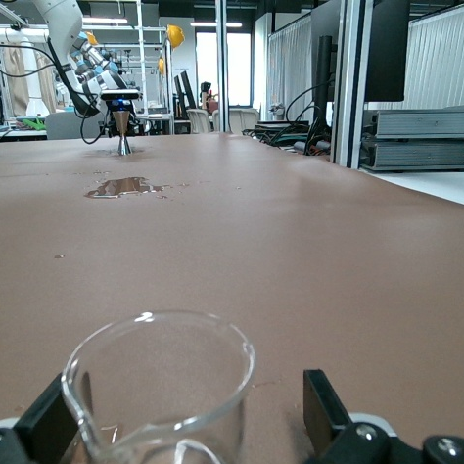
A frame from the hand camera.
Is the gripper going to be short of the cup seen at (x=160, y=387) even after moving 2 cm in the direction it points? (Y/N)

N.

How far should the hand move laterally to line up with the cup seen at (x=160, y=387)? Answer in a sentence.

For the fingers to line up with the cup seen at (x=160, y=387), the hand should shift 1.6 cm to the left.

